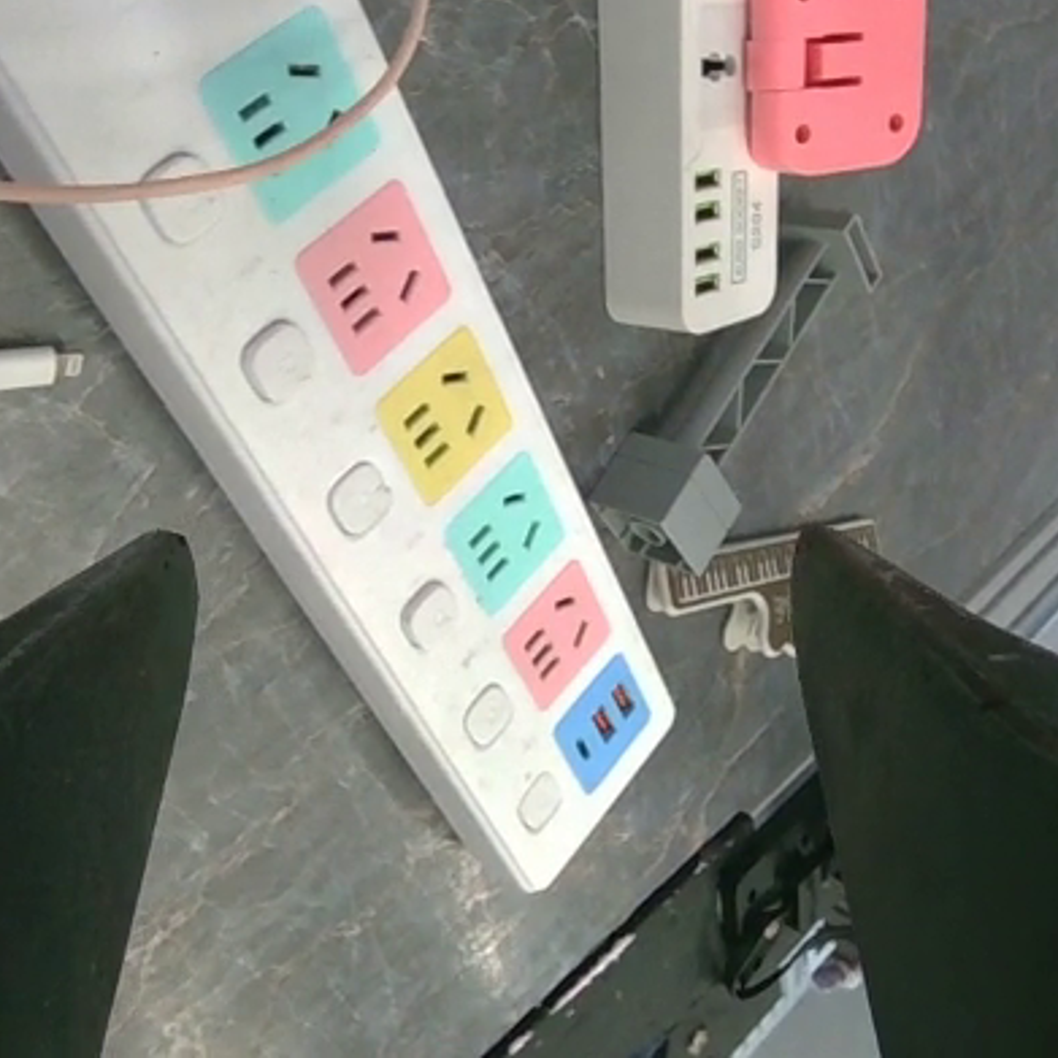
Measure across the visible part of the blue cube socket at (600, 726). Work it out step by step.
Physical span ≈ 3.3 cm
Edge pixels: (568, 766), (635, 685)
Apparent span = √((635 − 568)² + (766 − 685)²) = 105 px
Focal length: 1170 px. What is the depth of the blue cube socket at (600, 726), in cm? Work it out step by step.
Distance = focal length × physical span / apparent span = 1170 × 3.3 / 105 = 36.8 cm
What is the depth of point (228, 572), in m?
0.291
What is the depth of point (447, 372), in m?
0.287
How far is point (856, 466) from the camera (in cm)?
50.0
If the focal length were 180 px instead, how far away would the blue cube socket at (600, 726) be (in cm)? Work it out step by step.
Distance = focal length × physical span / apparent span = 180 × 3.3 / 105 = 5.7 cm
